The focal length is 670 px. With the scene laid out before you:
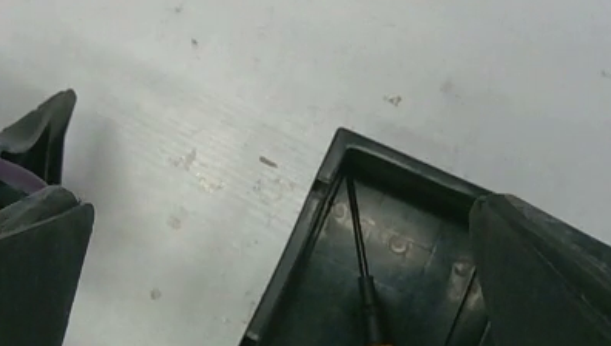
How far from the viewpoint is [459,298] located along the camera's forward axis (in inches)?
16.57

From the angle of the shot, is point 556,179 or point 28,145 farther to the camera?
point 556,179

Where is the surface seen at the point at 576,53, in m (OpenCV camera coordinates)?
(0.179, -0.080, 0.442)

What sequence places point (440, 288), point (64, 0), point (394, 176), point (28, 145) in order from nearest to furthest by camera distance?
point (28, 145) → point (394, 176) → point (440, 288) → point (64, 0)

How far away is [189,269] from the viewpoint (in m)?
0.432

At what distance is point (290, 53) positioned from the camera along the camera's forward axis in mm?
448

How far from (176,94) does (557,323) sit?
373 mm

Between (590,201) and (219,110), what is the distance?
245mm

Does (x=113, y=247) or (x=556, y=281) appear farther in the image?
(x=113, y=247)

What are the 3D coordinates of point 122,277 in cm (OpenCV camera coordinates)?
(-11.7, 6.6, 43.3)

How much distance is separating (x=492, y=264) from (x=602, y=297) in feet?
0.149

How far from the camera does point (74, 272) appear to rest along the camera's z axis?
0.141 metres

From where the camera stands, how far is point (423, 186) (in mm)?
376

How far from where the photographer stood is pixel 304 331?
1.386ft

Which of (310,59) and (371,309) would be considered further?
(310,59)

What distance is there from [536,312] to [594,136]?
0.359 metres

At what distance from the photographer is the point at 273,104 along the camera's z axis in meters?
0.444

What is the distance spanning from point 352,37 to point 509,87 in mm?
109

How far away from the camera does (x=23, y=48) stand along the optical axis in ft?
1.490

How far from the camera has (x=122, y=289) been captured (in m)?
0.432

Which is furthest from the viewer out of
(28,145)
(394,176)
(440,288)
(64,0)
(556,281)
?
(64,0)

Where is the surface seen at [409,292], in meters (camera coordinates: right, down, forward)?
(0.064, 0.073, 0.423)

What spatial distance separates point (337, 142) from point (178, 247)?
0.136 metres
